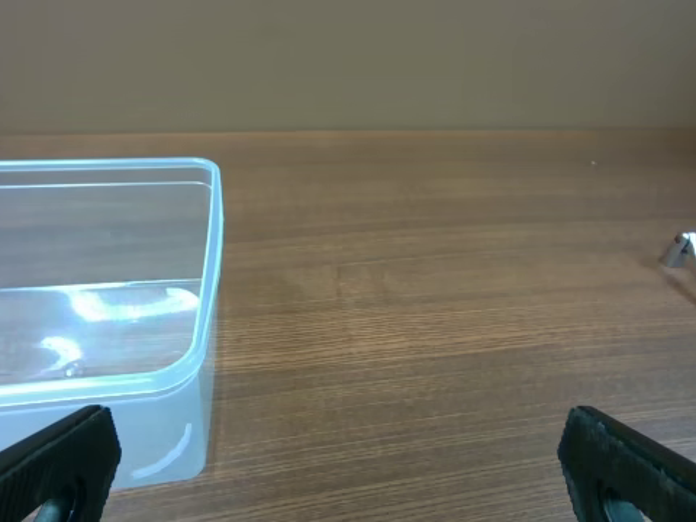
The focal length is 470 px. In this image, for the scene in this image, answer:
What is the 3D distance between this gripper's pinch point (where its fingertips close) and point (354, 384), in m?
0.208

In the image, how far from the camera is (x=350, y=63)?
1.873 feet

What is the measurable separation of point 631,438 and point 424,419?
0.707ft

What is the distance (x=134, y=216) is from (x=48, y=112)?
13.56 inches

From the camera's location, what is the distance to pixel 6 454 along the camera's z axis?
0.070 meters

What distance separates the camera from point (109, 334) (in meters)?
0.316

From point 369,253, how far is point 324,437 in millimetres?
180

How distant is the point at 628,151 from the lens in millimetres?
627

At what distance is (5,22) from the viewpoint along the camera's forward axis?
48.2 centimetres

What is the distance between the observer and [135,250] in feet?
1.092

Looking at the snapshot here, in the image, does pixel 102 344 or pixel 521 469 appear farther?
pixel 102 344

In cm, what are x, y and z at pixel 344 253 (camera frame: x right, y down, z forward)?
(-0.3, -0.7, 40.7)

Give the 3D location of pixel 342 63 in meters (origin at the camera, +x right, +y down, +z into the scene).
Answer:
(-0.007, -0.240, 0.569)

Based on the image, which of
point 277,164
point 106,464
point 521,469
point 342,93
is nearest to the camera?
point 106,464

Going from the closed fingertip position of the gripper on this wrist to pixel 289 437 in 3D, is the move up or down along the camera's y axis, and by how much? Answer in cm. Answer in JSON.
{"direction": "down", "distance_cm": 6.6}

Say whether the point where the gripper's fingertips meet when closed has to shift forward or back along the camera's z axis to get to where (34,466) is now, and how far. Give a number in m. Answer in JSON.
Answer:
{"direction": "back", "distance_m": 0.025}

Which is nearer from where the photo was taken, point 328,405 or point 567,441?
point 567,441

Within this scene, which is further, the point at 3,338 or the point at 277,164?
the point at 277,164

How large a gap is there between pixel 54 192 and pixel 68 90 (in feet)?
1.044

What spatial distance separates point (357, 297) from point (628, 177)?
1.333 feet

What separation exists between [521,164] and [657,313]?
256mm

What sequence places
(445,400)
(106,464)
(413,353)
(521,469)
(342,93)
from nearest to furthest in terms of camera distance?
(106,464), (521,469), (445,400), (413,353), (342,93)

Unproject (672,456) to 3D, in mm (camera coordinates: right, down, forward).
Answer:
(49, 30, 71)

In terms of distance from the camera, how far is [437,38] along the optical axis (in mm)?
571

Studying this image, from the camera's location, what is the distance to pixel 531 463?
10.41 inches

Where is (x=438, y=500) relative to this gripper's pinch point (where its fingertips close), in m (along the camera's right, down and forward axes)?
(0.049, 0.091, 0.149)

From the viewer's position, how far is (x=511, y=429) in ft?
0.919
